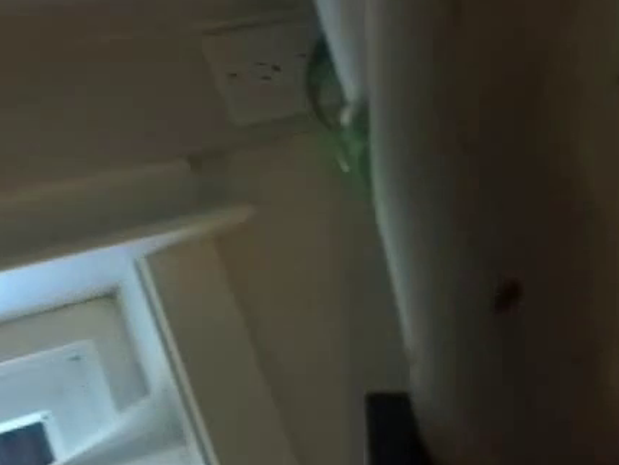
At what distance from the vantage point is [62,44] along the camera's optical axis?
802 millimetres

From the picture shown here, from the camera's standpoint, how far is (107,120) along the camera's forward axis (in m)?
0.796

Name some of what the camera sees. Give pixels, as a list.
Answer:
- pin [505,171]

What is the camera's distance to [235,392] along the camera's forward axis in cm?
76.0

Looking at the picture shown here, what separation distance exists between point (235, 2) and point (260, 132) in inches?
4.10

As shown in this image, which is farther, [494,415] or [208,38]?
[208,38]

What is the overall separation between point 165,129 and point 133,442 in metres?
0.237

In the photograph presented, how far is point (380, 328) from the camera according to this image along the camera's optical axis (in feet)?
2.712

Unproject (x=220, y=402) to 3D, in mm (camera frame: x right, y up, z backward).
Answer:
(-64, -122, -753)

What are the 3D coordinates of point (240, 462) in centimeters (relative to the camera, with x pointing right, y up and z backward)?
(-4.9, -16.4, -74.0)

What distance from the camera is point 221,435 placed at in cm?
74.3

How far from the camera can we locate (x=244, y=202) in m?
0.824

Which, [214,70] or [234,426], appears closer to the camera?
[234,426]

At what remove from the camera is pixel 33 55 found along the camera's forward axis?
0.790 metres

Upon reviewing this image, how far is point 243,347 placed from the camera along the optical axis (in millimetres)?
775

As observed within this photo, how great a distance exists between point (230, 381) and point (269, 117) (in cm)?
22.3

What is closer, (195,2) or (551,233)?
(551,233)

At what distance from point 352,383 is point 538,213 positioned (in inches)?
26.83
